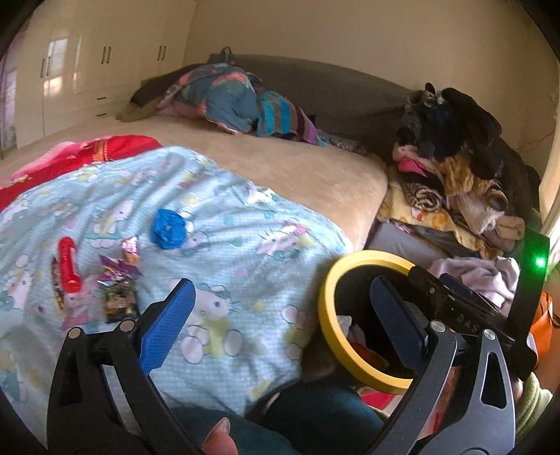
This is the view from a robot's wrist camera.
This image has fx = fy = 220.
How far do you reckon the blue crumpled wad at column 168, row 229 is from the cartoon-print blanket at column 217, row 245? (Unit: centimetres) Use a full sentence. The distance separating the blue crumpled wad at column 168, row 229 and the cartoon-print blanket at column 217, row 245 is roughly 8.8 cm.
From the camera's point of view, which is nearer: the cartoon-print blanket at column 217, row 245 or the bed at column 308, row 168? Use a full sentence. Comparing how far the cartoon-print blanket at column 217, row 245 and the bed at column 308, row 168 are from the camera, the nearer is the cartoon-print blanket.
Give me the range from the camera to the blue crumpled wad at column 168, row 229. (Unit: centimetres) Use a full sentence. The blue crumpled wad at column 168, row 229 appears at a camera distance of 32.3 cm.
